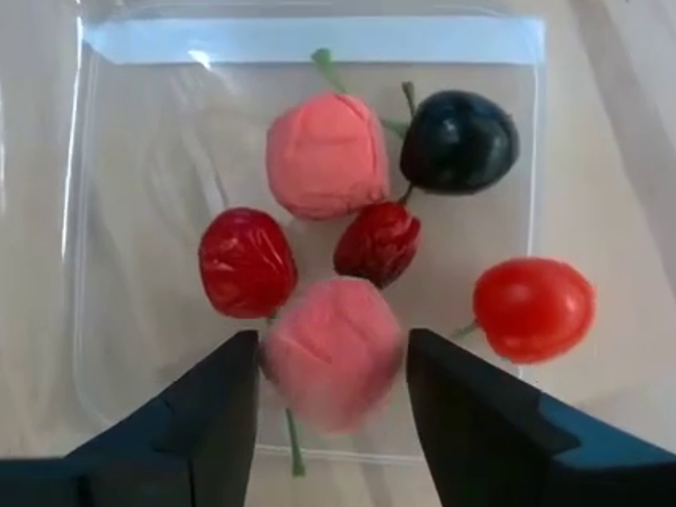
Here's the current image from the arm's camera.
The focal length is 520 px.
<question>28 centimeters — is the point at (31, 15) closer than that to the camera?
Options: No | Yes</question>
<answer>Yes</answer>
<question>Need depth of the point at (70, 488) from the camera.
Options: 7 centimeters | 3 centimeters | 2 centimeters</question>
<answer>3 centimeters</answer>
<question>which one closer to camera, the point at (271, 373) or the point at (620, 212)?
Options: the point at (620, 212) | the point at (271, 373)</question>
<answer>the point at (271, 373)</answer>
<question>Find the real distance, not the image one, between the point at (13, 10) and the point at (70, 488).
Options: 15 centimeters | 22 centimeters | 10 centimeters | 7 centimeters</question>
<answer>15 centimeters</answer>
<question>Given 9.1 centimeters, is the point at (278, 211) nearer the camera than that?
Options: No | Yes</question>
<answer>No</answer>
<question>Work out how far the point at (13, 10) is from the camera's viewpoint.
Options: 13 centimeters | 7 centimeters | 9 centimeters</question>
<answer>13 centimeters</answer>
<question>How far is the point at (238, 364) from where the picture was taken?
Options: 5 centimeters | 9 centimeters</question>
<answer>9 centimeters</answer>
